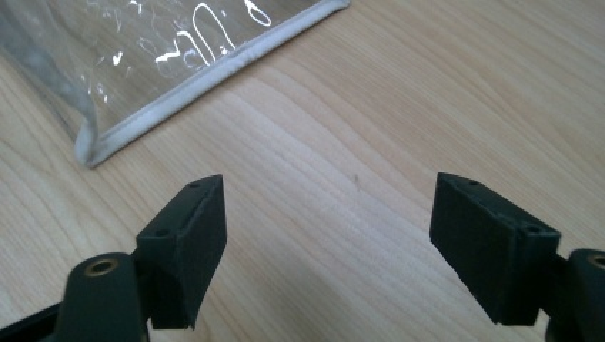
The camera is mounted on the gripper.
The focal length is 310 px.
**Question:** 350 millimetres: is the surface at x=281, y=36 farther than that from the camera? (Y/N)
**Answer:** N

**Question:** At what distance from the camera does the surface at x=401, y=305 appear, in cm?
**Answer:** 14.2 centimetres

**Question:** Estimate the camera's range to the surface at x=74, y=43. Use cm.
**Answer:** 17.4 centimetres

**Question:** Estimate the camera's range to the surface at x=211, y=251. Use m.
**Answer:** 0.085 metres

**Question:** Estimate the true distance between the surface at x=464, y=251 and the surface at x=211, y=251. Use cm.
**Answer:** 6.9 centimetres

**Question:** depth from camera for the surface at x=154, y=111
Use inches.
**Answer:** 6.2 inches

